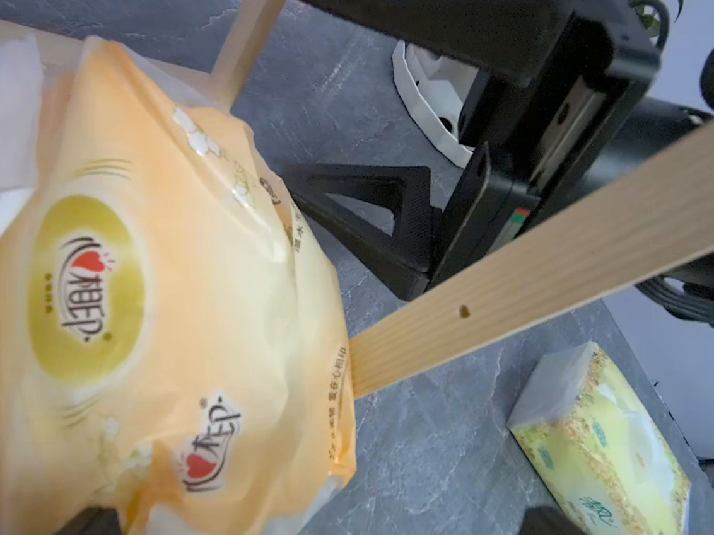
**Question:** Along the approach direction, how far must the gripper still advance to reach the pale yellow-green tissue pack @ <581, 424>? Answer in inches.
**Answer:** 5

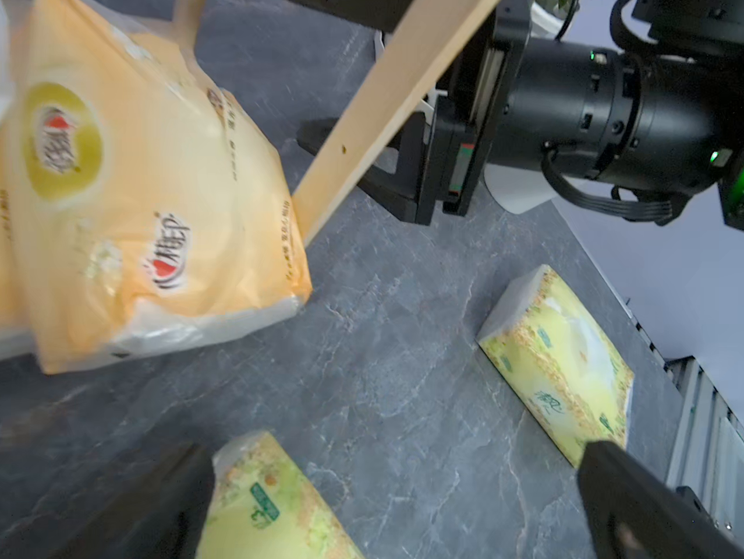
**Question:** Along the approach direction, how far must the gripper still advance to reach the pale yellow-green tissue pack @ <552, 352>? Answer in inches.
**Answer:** 6

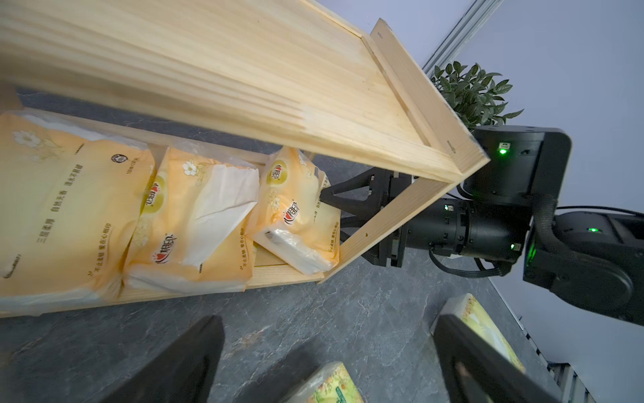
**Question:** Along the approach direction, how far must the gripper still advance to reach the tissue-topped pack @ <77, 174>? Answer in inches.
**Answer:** 4

